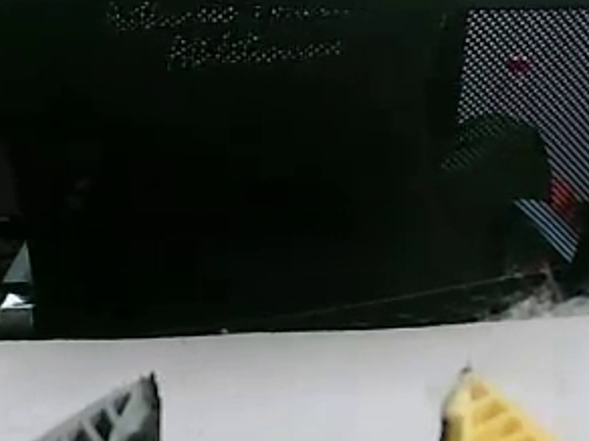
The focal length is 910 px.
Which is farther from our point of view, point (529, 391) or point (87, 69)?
point (87, 69)

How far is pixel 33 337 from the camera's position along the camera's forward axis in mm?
683

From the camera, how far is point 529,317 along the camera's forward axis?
70.8 centimetres

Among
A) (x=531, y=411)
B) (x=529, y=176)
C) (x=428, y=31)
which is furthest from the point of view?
(x=529, y=176)

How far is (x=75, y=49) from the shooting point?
0.516m

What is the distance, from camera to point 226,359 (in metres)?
0.440

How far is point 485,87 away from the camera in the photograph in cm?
55.5

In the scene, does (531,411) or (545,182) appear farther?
(545,182)

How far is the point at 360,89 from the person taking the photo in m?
0.539

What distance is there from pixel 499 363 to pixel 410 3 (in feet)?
0.623

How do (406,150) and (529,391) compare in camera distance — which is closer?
(529,391)

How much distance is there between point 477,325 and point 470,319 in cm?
21.5

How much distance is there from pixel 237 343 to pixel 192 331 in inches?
8.39

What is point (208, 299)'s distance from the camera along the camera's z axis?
65.0 cm

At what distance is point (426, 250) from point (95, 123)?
0.250m

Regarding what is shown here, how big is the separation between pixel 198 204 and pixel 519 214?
22.8 centimetres

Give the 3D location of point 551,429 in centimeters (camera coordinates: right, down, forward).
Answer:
(11.1, 9.1, 40.5)

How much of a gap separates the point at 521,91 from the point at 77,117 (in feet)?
0.896

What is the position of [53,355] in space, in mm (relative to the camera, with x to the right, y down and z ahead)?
(-117, 66, 436)

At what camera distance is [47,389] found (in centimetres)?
41.1

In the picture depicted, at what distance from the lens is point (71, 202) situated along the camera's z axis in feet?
1.993

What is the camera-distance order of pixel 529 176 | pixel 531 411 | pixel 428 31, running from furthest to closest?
pixel 529 176, pixel 428 31, pixel 531 411

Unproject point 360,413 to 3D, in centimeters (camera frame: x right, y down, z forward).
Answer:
(2.9, 8.6, 40.6)
